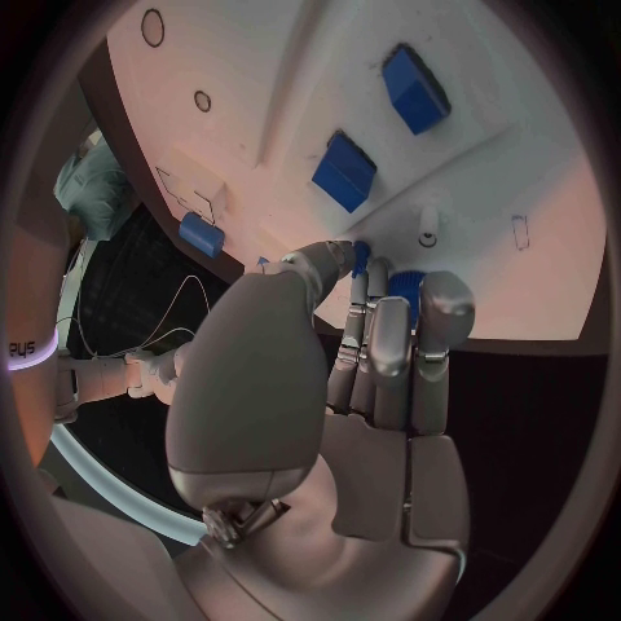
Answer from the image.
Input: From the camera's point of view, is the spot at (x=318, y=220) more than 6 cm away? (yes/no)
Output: Yes.
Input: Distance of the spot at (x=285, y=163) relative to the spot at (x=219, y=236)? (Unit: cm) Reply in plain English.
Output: Measured in 3D, the distance from the spot at (x=219, y=236) to the spot at (x=285, y=163) is 17 cm.
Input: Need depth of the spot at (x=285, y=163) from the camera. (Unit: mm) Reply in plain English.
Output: In this image, the depth of the spot at (x=285, y=163) is roughly 86 mm.
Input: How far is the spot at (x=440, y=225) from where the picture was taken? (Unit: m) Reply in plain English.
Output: The z-distance from the camera to the spot at (x=440, y=225) is 0.08 m.
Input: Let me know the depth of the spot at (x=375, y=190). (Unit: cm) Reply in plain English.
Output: The spot at (x=375, y=190) appears at a camera distance of 8 cm.
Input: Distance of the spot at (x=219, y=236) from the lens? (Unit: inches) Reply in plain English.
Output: The camera sees the spot at (x=219, y=236) at a depth of 8 in.
